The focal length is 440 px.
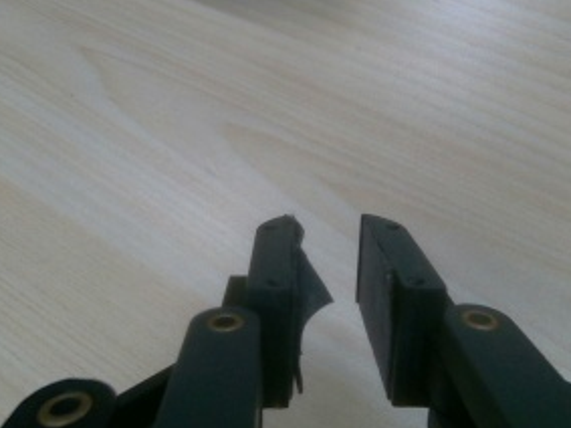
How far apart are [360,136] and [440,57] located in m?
0.054

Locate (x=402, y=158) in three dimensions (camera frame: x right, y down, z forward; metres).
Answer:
(0.045, -0.021, 0.169)

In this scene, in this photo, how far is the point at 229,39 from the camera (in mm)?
200

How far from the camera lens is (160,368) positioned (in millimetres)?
141

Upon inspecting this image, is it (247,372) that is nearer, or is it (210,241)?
(247,372)

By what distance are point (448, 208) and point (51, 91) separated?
0.568 feet

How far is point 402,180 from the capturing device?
6.51 inches

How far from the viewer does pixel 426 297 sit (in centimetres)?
7.3

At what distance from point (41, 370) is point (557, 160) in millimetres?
199

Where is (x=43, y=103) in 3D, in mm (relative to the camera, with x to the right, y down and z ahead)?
(-105, -48, 190)

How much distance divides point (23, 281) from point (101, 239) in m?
0.031

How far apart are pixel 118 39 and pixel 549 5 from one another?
19.8cm

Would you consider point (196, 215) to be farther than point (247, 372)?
Yes

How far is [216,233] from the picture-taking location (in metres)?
0.160

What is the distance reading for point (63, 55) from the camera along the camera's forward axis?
200 mm

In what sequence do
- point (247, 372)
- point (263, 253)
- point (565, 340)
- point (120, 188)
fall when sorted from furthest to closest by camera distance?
point (120, 188), point (565, 340), point (263, 253), point (247, 372)

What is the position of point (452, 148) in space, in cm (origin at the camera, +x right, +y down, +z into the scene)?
(6.5, -2.5, 17.0)

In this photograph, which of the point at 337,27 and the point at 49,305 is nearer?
the point at 49,305

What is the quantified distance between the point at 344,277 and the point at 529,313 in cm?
6.2

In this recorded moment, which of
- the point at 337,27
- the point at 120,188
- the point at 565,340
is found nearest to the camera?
the point at 565,340

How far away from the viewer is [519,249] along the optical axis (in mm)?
152

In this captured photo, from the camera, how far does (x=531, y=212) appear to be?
157 mm

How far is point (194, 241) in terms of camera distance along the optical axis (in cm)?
16.0
